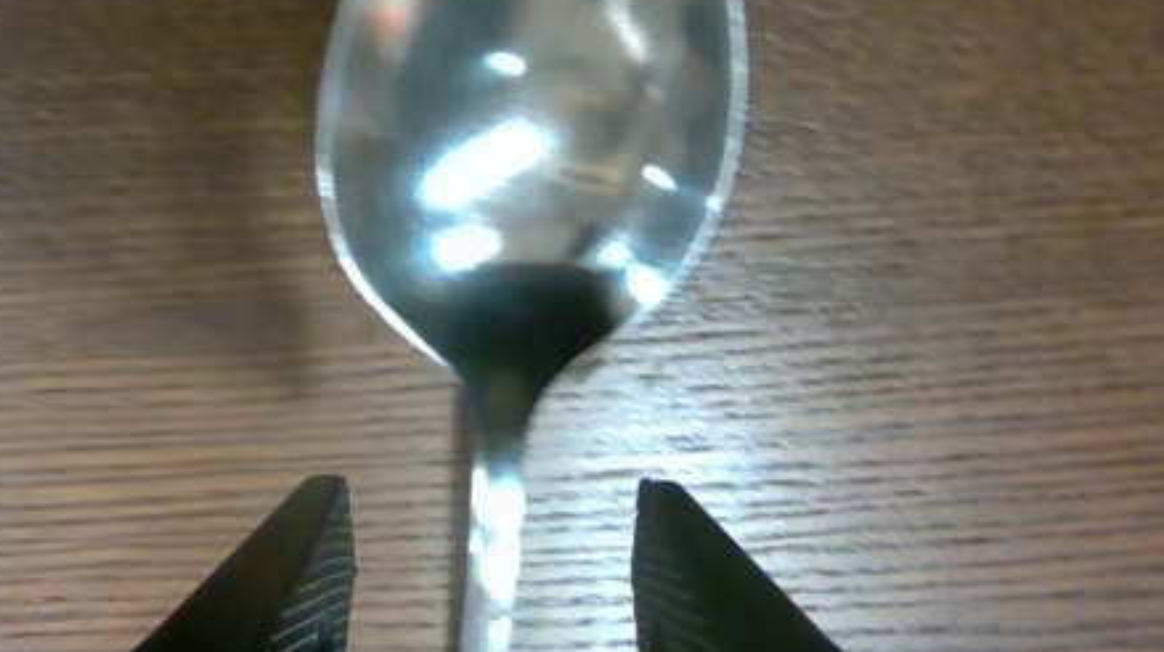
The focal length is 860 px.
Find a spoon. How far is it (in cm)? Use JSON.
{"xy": [539, 70], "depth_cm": 8.8}
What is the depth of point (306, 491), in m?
0.087
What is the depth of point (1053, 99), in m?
0.096
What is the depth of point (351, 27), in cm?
8.5
